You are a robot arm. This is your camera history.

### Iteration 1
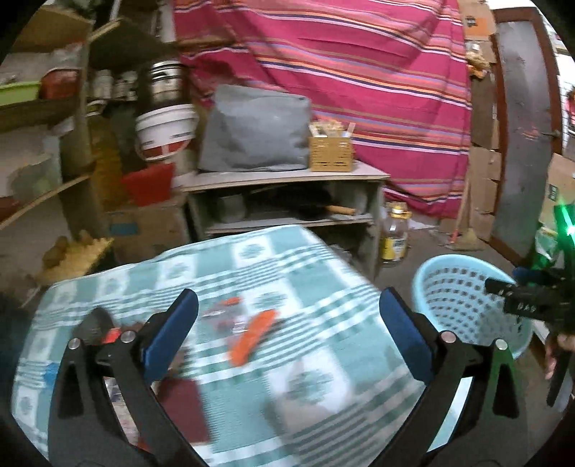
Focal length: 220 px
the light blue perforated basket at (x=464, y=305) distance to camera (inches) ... 13.4

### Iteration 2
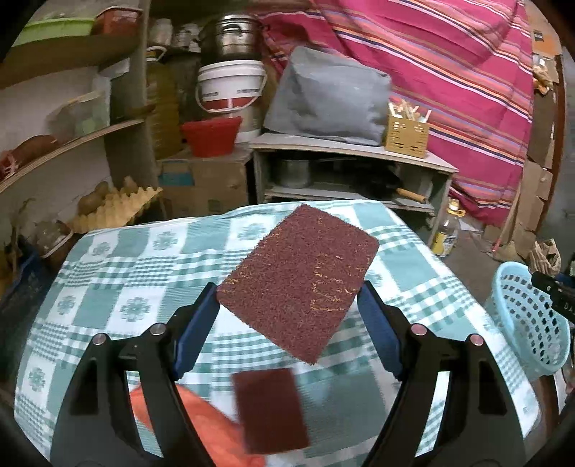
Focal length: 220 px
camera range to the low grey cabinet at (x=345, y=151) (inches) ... 26.2
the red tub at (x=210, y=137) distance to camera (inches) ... 26.2

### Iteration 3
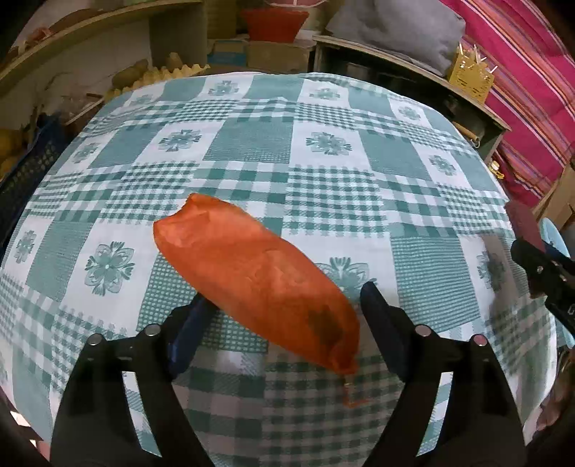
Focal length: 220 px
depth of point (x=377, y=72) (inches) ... 25.1
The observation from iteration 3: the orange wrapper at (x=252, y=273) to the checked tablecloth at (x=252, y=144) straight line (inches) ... 5.8
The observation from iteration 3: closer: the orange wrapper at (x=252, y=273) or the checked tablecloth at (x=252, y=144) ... orange wrapper
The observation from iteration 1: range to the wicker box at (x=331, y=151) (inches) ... 29.8
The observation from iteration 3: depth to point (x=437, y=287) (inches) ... 5.0
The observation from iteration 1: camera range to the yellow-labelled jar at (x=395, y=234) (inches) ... 42.5
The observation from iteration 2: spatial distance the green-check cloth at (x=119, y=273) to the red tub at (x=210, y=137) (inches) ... 21.3
